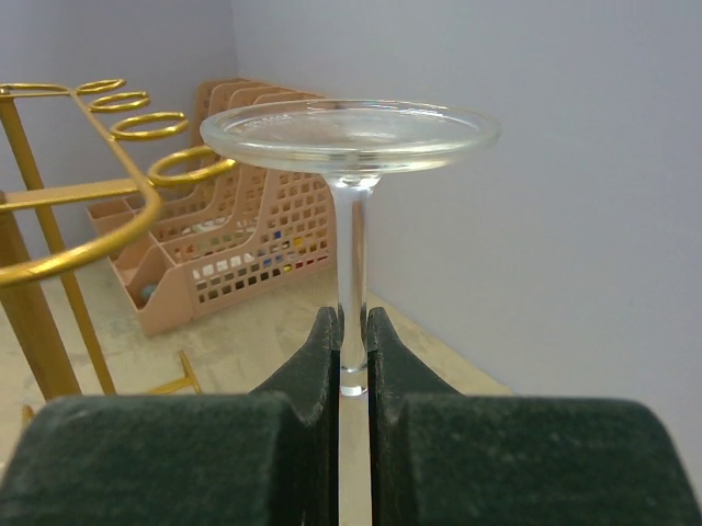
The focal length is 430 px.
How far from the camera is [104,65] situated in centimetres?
70.5

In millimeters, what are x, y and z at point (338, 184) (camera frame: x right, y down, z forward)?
(-5, -21, 108)

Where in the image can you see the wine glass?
(349, 137)

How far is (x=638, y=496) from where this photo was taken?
30 mm

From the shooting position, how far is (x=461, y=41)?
427 mm

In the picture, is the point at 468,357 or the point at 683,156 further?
the point at 468,357

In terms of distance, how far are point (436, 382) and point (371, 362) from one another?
1.9 cm

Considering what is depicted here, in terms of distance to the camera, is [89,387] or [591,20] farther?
[89,387]

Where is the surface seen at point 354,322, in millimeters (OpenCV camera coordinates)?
(-1, 16, 127)

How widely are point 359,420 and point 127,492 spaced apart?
17.79 inches

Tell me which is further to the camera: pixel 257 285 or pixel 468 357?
pixel 257 285

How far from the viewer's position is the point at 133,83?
740 mm

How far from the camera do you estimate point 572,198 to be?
381 millimetres

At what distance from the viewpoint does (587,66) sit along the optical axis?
0.340m

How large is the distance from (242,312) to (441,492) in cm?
62.7

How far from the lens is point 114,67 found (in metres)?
0.715

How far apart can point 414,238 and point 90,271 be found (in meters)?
0.565

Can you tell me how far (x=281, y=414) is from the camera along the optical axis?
0.038m
